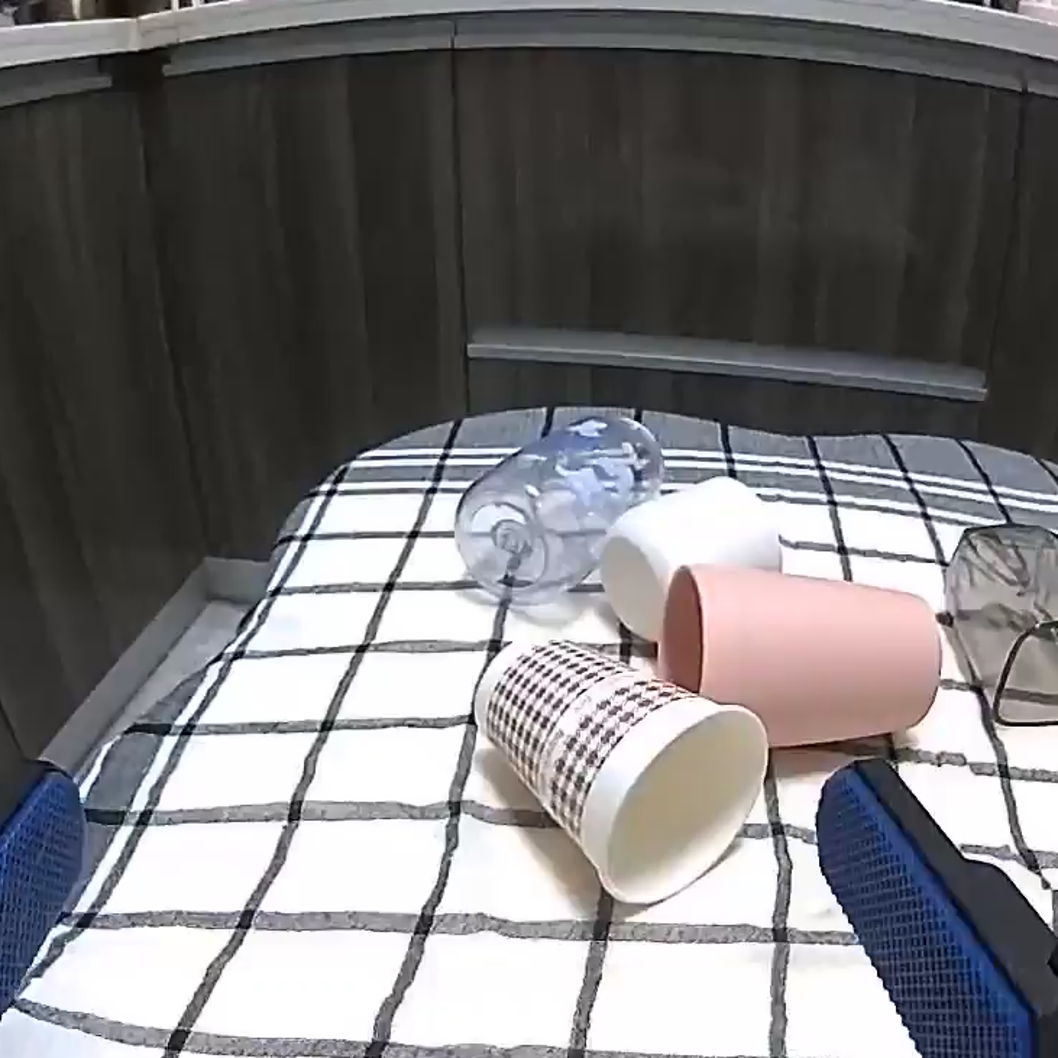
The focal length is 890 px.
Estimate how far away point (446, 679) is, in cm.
38.4
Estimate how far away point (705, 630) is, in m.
0.30
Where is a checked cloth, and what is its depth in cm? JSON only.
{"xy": [401, 996], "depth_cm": 24.6}
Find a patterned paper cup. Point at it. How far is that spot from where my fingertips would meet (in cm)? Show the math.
Where the fingertips would meet: pixel (448, 747), depth ~ 13.1 cm
Patterned paper cup: pixel (612, 764), depth ~ 25.5 cm
Forward = object depth - fingertip depth = 25.5 - 13.1 = 12.4 cm
Right of the fingertips ~ 4.9 cm
Down from the fingertips ~ 3.9 cm
Straight-line distance = sqrt(forward**2 + right**2 + down**2) = sqrt(12.4**2 + 4.9**2 + 3.9**2) = 13.9 cm
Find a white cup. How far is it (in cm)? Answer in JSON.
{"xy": [683, 533], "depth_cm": 37.4}
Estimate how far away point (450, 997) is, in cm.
24.6
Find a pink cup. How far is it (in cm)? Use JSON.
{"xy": [801, 652], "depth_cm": 29.6}
